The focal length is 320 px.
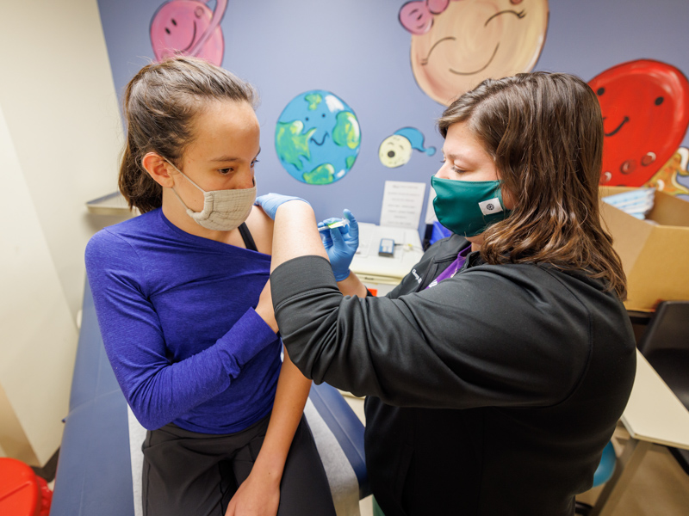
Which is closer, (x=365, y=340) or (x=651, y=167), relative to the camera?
(x=365, y=340)

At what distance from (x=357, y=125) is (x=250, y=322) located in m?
1.82

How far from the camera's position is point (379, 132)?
7.32ft

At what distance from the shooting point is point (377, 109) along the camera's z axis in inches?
85.7

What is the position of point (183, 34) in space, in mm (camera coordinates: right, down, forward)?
(-1029, -1432, 2080)

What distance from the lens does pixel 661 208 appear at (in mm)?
1960

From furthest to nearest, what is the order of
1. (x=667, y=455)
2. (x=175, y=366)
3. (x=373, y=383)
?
(x=667, y=455) > (x=175, y=366) > (x=373, y=383)

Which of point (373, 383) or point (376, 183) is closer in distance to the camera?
point (373, 383)

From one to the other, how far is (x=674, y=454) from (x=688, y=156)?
1.70 m

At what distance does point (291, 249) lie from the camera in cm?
71

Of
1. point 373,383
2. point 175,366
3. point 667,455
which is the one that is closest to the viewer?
point 373,383

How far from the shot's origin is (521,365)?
0.56m

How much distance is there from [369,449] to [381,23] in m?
2.23

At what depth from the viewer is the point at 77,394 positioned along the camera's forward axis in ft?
4.61

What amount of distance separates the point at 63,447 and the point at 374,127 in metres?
2.26

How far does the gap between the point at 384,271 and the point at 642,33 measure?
6.33 ft

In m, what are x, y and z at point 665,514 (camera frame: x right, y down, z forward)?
(1.59, 1.28, 1.61)

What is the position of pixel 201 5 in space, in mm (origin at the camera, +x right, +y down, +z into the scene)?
(-876, -1553, 1994)

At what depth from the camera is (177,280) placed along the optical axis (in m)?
0.87

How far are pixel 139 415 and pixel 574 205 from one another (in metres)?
1.09

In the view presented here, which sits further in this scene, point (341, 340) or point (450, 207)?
point (450, 207)

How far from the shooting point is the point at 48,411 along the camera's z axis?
1.70 meters

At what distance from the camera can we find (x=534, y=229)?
2.15ft
